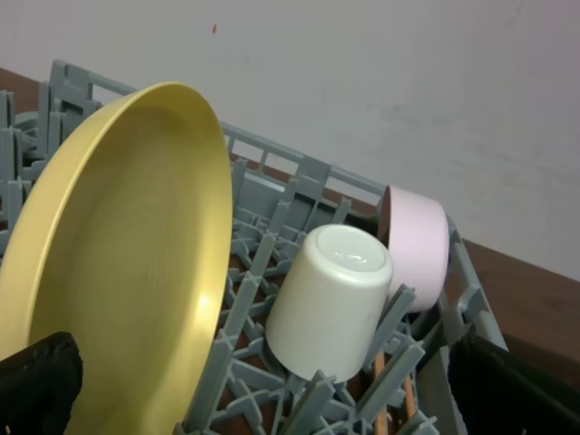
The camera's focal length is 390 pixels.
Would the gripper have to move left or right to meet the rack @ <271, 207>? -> Right, no doubt.
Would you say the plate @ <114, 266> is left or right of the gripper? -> My answer: left.
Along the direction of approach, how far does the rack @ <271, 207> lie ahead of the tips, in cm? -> About 34 cm along the axis.
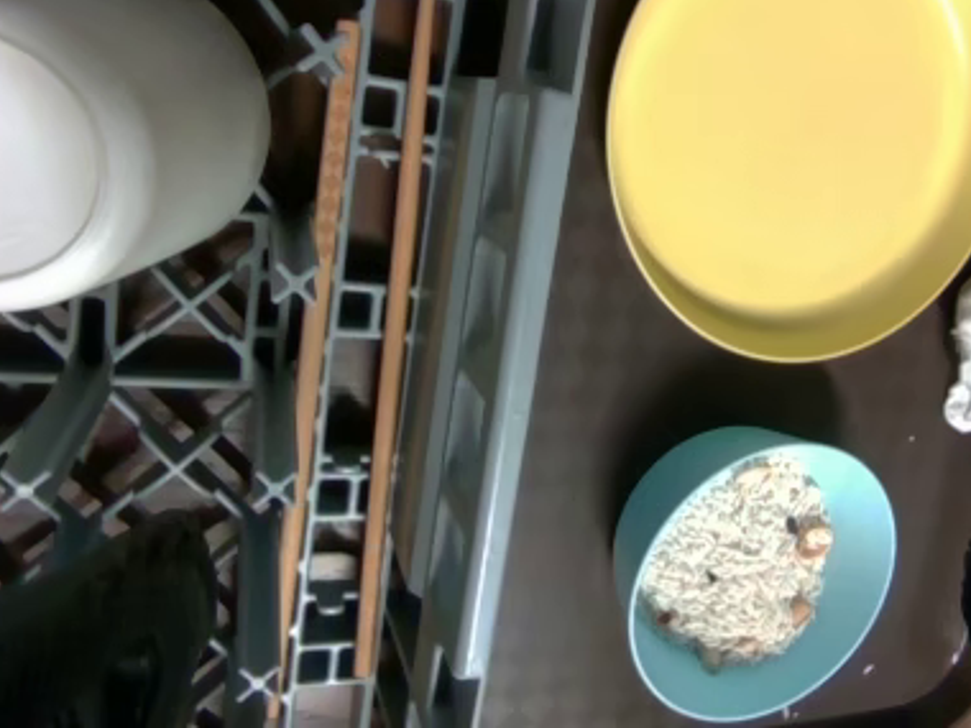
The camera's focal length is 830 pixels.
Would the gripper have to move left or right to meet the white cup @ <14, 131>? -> Left, no doubt.
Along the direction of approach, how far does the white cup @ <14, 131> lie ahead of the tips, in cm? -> About 6 cm along the axis.
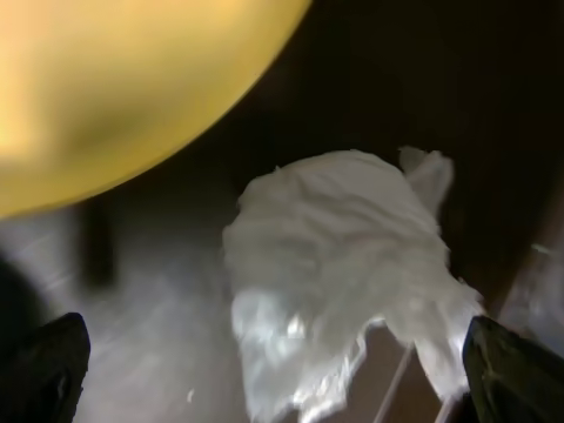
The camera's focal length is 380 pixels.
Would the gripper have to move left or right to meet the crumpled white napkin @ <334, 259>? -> Right, no doubt.
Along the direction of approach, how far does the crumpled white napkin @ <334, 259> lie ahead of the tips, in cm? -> About 1 cm along the axis.
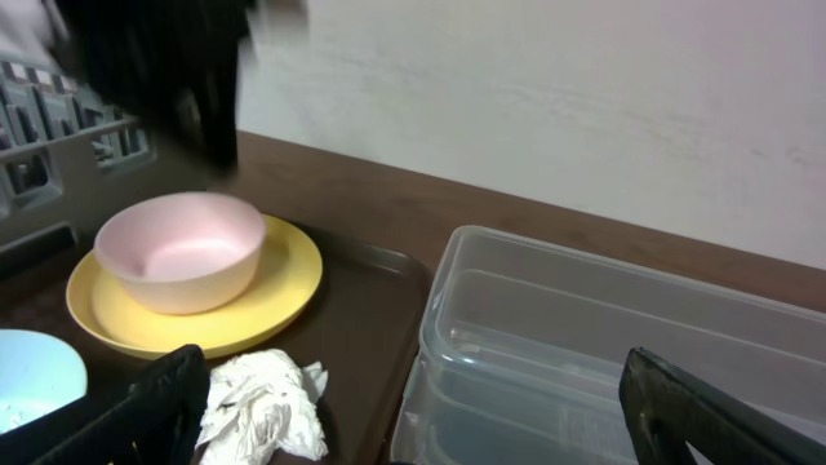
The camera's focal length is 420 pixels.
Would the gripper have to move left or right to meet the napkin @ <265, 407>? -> Left, no doubt.
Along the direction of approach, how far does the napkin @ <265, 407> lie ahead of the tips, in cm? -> About 10 cm along the axis.
